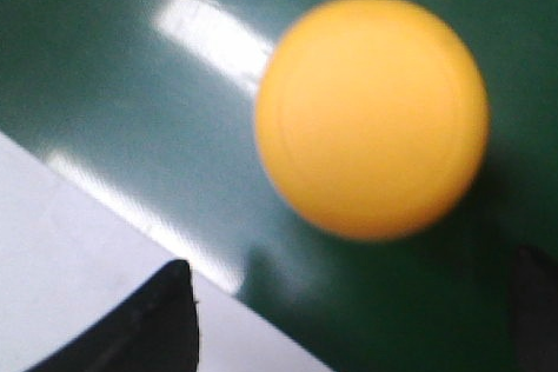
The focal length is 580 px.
**Question:** Teleop here, how wide is the yellow button at column 371, row 105 so I can set the jaws?
**Answer:** 3.8 cm.

